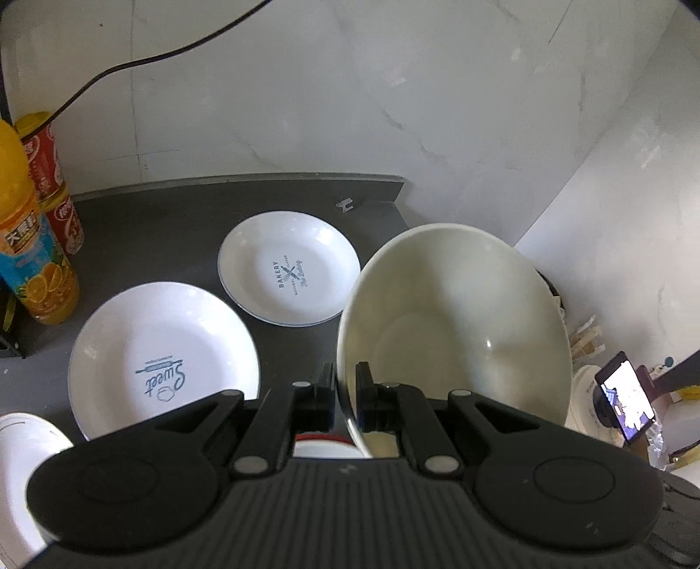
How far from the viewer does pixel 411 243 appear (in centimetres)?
16.5

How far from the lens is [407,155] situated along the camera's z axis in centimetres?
49.8

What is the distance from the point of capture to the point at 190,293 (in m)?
0.318

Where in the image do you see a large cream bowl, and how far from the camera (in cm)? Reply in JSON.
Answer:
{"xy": [454, 332], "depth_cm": 20.6}

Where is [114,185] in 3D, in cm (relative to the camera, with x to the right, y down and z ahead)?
(-32.2, -14.5, 34.4)

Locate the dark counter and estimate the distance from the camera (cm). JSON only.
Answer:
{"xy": [174, 227], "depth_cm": 39.7}

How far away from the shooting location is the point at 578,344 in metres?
0.624

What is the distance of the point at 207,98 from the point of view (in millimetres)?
309

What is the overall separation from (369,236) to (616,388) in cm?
49.5

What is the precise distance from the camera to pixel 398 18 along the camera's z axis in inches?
11.36

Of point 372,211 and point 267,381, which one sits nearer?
point 267,381

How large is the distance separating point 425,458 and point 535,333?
157mm

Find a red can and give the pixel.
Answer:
(57, 193)

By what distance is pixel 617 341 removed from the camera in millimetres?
627

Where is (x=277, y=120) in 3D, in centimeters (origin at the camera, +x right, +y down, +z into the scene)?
(-9.3, -22.1, 37.4)

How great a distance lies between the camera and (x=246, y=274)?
381 mm

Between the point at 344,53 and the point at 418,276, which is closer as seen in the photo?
the point at 418,276

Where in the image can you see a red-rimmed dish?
(320, 442)

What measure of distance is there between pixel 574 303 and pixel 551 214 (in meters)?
0.264

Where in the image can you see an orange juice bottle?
[30, 262]

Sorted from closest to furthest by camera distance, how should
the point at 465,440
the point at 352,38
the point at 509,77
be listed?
the point at 465,440, the point at 352,38, the point at 509,77

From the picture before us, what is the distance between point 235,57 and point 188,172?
0.172 metres
